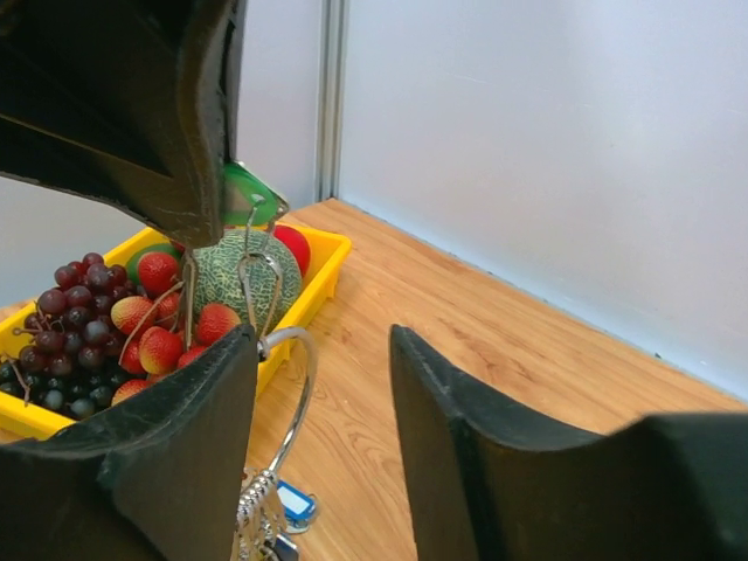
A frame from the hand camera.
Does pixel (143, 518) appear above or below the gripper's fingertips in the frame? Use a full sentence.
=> In the frame, pixel (143, 518) is below the gripper's fingertips.
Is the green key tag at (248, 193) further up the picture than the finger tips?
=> Yes.
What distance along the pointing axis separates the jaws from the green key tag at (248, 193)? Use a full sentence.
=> Looking down the gripper's axis, the fingertips are behind the green key tag at (248, 193) by 0.015 meters.
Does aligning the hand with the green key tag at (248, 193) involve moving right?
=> no
